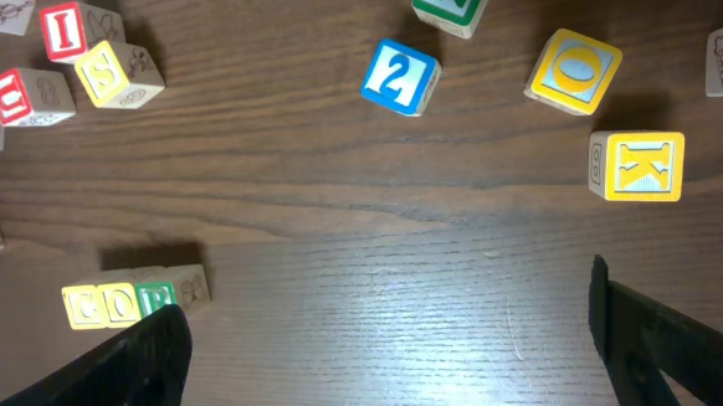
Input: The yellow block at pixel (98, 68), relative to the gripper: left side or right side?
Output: left
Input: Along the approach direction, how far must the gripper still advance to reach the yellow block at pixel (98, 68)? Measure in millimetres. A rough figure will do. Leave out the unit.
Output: 168
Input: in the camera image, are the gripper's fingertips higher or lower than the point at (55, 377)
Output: higher
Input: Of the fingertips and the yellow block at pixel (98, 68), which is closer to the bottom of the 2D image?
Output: the fingertips
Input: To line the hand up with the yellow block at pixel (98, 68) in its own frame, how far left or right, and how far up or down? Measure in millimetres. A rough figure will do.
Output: 165 to the left / 33 up
